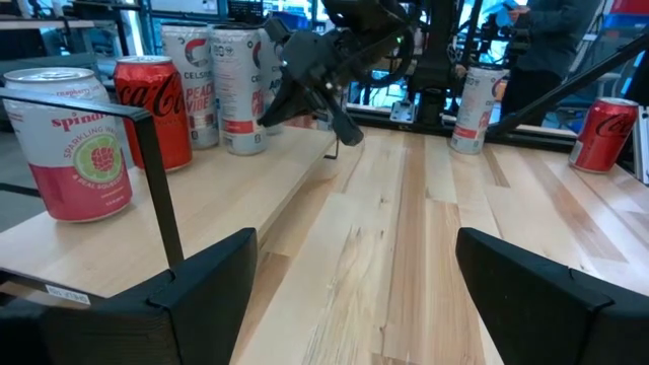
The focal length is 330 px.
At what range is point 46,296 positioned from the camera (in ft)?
0.788

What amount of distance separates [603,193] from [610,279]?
0.816 feet

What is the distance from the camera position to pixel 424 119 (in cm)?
70.4

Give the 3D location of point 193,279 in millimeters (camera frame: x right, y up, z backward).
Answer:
(-28, -20, -69)

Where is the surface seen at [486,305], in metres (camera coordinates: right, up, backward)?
(0.044, -0.033, -0.091)

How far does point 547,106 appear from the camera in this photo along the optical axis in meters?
0.669

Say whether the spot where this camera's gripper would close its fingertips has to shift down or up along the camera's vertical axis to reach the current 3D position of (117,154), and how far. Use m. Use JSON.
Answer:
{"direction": "up", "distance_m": 0.046}

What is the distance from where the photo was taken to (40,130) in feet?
0.759

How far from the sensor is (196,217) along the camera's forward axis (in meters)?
0.308

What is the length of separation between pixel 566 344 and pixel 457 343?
223 millimetres

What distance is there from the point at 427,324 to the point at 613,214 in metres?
0.382

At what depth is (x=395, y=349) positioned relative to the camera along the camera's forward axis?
25.0 centimetres

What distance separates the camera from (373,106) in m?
0.796

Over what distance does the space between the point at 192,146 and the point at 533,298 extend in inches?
17.43

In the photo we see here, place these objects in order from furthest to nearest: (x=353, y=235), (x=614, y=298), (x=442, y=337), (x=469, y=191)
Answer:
(x=469, y=191) → (x=353, y=235) → (x=442, y=337) → (x=614, y=298)

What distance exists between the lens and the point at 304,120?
0.660 metres

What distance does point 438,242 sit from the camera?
374mm

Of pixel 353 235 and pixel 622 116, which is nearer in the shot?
pixel 353 235

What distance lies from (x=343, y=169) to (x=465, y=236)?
0.427 m

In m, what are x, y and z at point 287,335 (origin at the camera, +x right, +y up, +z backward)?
(-0.031, -0.116, -0.255)

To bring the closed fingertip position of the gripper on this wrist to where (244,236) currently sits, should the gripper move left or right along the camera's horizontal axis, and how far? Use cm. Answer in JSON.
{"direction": "left", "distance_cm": 3.5}

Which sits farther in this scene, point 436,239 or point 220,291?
point 436,239

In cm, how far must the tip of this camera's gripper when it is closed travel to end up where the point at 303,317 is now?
18.6

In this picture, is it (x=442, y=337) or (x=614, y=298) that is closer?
(x=614, y=298)

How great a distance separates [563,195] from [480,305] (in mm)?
524

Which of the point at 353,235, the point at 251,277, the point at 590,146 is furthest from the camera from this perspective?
the point at 590,146

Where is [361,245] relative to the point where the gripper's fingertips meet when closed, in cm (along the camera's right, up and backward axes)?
(2.7, -4.6, -25.1)
